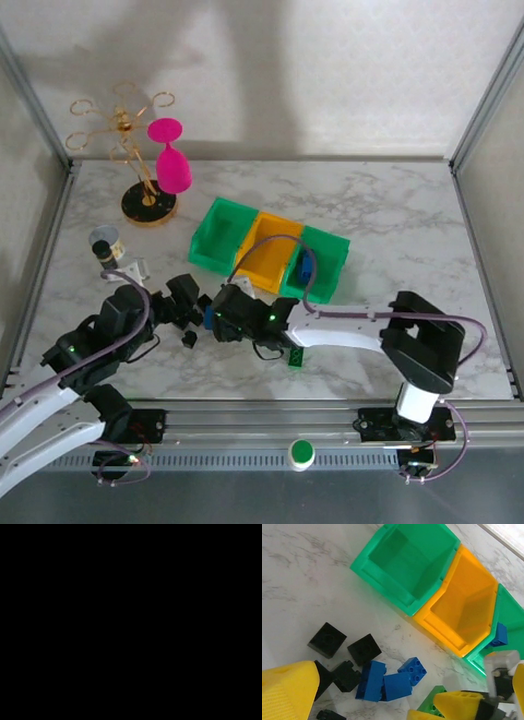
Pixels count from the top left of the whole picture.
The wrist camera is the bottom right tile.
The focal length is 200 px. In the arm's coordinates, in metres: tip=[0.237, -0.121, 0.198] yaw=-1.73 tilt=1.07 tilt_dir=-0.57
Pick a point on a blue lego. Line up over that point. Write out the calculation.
Blue lego: at (499, 635)
Where the gripper would land: (329, 685)
Gap right in the image ≈ 0.281 m
Gap up in the image ≈ 0.101 m
Image right, in the arm's axes = (cos(yaw), sin(yaw)) = (cos(-1.73), sin(-1.73)) = (-0.159, -0.987)
Image up, in the arm's axes = (-sin(yaw), cos(yaw)) = (0.987, -0.159)
Move = gap right * image right + gap up * image up = 0.281 * (-0.159, -0.987) + 0.101 * (0.987, -0.159) = (0.055, -0.293) m
Goal = tip + move = (0.237, -0.121) + (0.055, -0.293) = (0.292, -0.414) m
Length of the move = sqrt(0.055^2 + (-0.293)^2) = 0.298 m
Lined up before the move (within 0.02 m)? 0.298 >= 0.02, so no
